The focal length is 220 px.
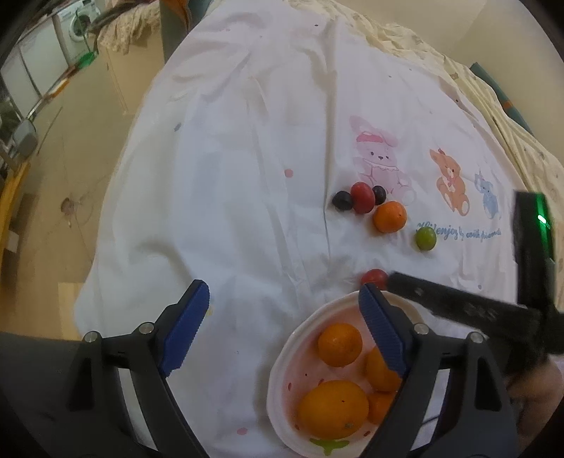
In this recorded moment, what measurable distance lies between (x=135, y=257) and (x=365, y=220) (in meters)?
0.256

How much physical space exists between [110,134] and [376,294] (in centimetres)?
119.6

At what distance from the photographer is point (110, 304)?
5.66 inches

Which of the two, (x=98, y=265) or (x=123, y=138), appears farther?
(x=123, y=138)

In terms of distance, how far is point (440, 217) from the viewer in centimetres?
28.1

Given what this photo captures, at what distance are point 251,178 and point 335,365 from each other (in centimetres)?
20.3

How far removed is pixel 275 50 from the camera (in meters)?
0.327

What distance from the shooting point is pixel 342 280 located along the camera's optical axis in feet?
0.716

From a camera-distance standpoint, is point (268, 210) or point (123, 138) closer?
point (268, 210)

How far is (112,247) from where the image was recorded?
0.166m

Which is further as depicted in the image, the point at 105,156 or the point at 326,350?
the point at 105,156

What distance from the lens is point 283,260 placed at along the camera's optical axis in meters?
0.205

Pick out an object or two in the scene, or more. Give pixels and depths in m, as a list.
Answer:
- sheet [247,159]: 0.228 m

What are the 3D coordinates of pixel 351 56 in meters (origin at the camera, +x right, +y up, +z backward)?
(0.163, 0.408, -0.383)

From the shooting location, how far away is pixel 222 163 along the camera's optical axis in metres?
0.215

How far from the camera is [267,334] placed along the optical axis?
176mm

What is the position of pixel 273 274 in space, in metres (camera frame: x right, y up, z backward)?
(-0.010, -0.045, -0.197)

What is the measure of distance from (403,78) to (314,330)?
24.54 inches
